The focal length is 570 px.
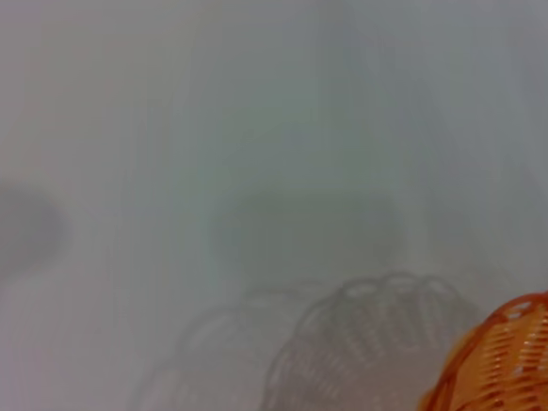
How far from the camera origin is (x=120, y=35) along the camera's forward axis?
269 millimetres

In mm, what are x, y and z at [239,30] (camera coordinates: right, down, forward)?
(-19, -96, 317)

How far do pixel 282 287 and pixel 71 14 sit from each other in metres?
0.16

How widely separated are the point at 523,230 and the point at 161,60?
0.28 m

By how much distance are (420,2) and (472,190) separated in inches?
5.81

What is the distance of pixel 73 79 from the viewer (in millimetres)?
248

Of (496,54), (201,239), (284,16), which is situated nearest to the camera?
(201,239)

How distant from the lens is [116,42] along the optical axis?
0.872 ft

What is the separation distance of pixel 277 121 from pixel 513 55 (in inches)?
10.93

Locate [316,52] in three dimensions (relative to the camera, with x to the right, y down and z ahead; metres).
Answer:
(0.026, -0.093, 0.351)

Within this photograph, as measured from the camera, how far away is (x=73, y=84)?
247mm

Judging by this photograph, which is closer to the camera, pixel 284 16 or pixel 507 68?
pixel 284 16

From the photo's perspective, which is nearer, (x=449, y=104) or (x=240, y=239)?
(x=240, y=239)

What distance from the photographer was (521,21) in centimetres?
51.6

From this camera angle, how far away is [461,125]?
1.364 ft

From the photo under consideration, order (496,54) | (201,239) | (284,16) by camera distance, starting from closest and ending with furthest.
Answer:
(201,239) < (284,16) < (496,54)

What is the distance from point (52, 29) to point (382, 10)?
236 millimetres

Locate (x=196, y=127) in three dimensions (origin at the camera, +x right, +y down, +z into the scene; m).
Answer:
(-0.037, -0.038, 0.276)

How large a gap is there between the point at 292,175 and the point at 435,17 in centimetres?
21.4

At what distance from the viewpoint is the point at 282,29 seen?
1.113 feet

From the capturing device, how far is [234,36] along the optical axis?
0.31m

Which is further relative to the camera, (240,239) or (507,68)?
(507,68)

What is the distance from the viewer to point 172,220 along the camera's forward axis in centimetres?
25.1
